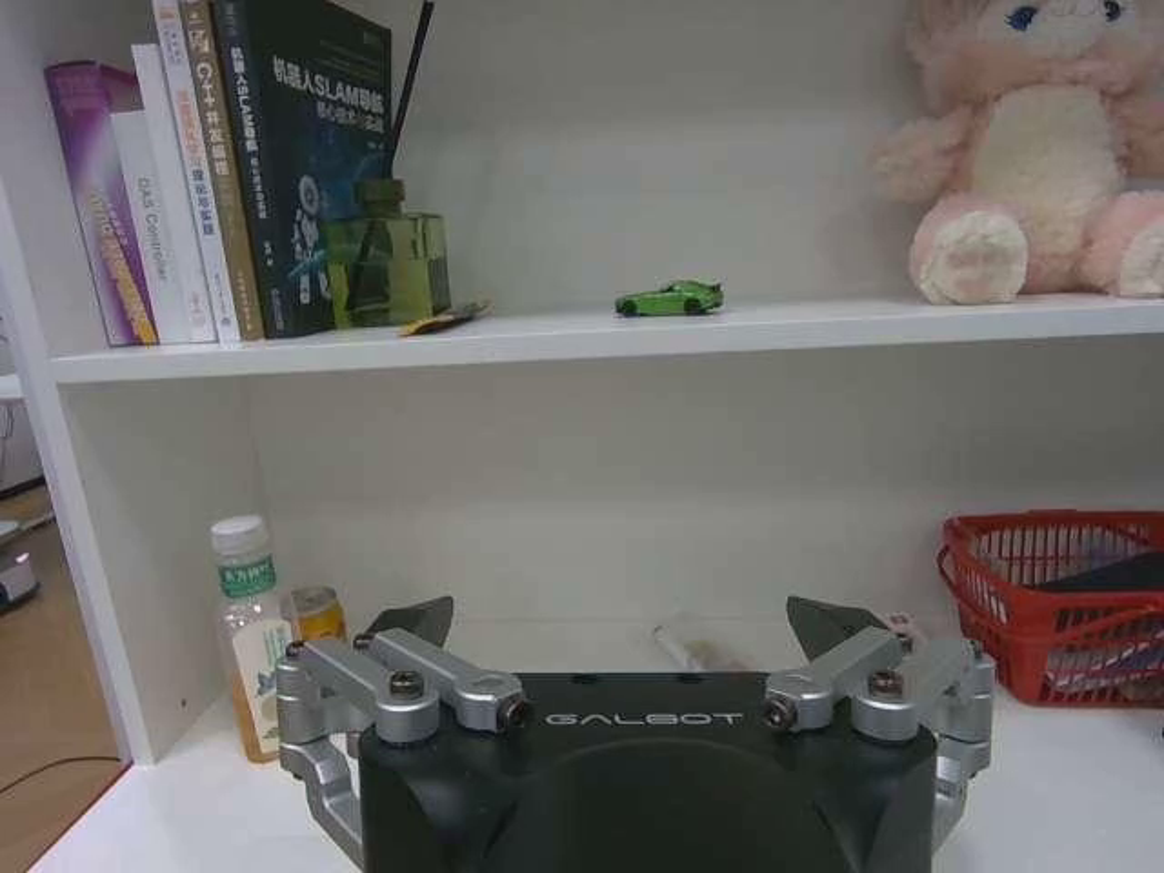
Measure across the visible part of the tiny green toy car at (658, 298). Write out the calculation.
Real size ≈ 7.8 cm
Edges: (617, 301), (722, 295)
Size in the image = √((722 - 617)² + (301 - 295)²) = 105 px
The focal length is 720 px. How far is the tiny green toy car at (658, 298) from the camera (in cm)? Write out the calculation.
Distance = focal length × real size / size in the image = 720 × 7.8 / 105 = 53.5 cm
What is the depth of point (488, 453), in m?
0.753
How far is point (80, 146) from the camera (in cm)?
52.4
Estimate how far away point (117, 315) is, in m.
0.558
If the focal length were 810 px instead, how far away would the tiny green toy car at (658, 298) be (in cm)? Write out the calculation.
Distance = focal length × real size / size in the image = 810 × 7.8 / 105 = 60.2 cm
